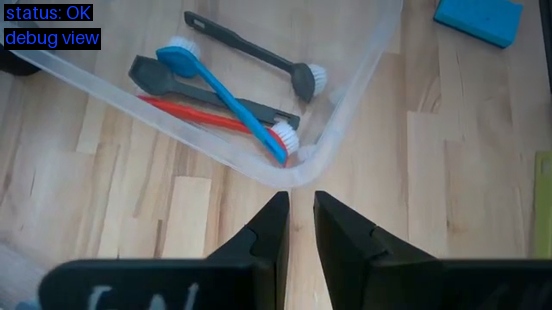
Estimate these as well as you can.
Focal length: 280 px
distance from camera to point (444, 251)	31.9 cm
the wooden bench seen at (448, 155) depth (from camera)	34.3 cm
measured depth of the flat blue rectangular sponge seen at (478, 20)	36.5 cm
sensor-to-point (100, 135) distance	32.9 cm
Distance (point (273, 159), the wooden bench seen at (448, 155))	21.7 cm
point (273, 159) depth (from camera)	33.0 cm
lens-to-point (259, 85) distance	35.0 cm
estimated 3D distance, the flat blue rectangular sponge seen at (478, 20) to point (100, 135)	50.3 cm
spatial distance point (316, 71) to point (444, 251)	25.3 cm
